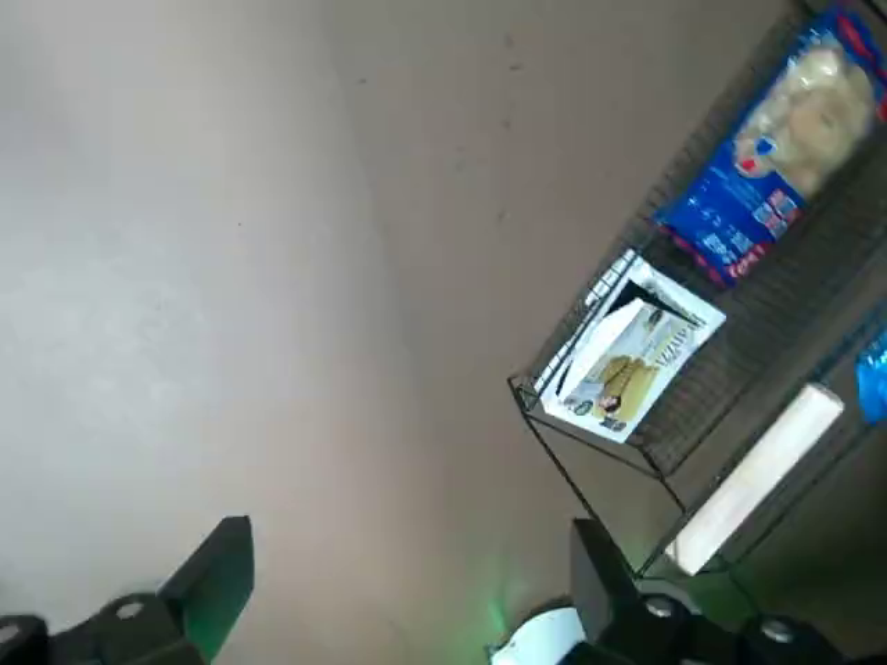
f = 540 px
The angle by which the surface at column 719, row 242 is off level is 23 degrees.
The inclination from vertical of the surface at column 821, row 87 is 88 degrees.
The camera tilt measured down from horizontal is 66 degrees.
